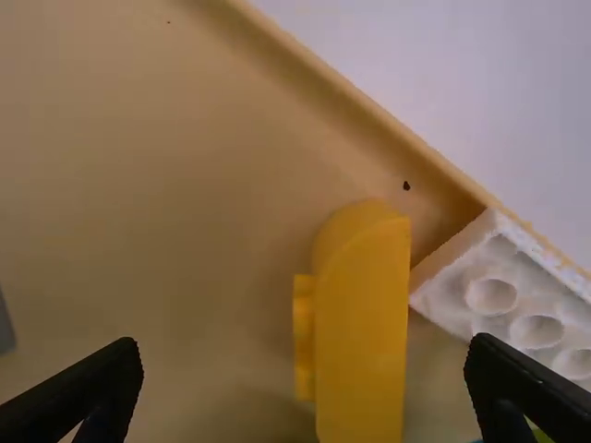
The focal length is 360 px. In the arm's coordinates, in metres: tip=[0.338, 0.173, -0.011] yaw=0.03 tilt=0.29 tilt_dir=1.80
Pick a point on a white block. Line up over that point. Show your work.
White block: pixel (499, 268)
Spot straight below the gripper: (305, 355)
Error right in the picture ≈ 0.050 m
Error up in the picture ≈ 0.024 m
Picture right, in the arm's axes = (cos(yaw), sin(yaw)) = (cos(0.03), sin(0.03)) = (1.000, 0.030)
Picture up, in the arm's axes = (-sin(yaw), cos(yaw)) = (-0.030, 1.000)
Move = error right × picture right + error up × picture up = 0.050 × (1.000, 0.030) + 0.024 × (-0.030, 1.000) = (0.049, 0.026) m
New position = tip + move = (0.338, 0.173) + (0.049, 0.026) = (0.387, 0.199) m
Length of the move = √(0.049² + 0.026²) = 0.055 m
Lined up before moving (within 0.02 m)? 0.055 ≥ 0.02, so no
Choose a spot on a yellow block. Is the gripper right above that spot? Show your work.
Yellow block: pixel (360, 333)
Spot straight below the gripper: (305, 355)
Error right in the picture ≈ 0.012 m
Error up in the picture ≈ 0.015 m
Picture right, in the arm's axes = (cos(yaw), sin(yaw)) = (cos(0.03), sin(0.03)) = (1.000, 0.030)
Picture up, in the arm's axes = (-sin(yaw), cos(yaw)) = (-0.030, 1.000)
Move = error right × picture right + error up × picture up = 0.012 × (1.000, 0.030) + 0.015 × (-0.030, 1.000) = (0.012, 0.015) m
New position = tip + move = (0.338, 0.173) + (0.012, 0.015) = (0.350, 0.188) m
Length of the move = √(0.012² + 0.015²) = 0.019 m
Lined up (within 0.02 m)? 0.019 < 0.02, so yes
